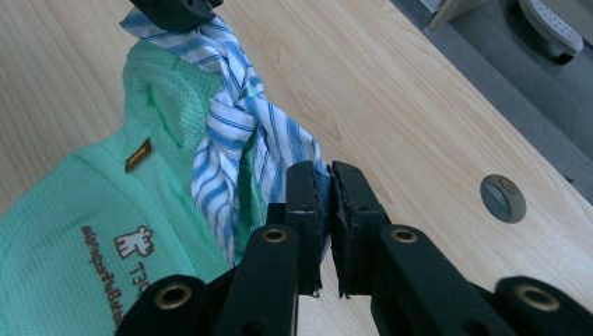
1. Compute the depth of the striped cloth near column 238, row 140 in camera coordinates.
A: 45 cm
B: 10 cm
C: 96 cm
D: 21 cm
B
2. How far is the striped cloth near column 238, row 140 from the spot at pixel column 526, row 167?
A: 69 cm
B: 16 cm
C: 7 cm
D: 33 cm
D
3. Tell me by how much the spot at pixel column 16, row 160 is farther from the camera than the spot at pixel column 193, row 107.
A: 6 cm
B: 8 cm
B
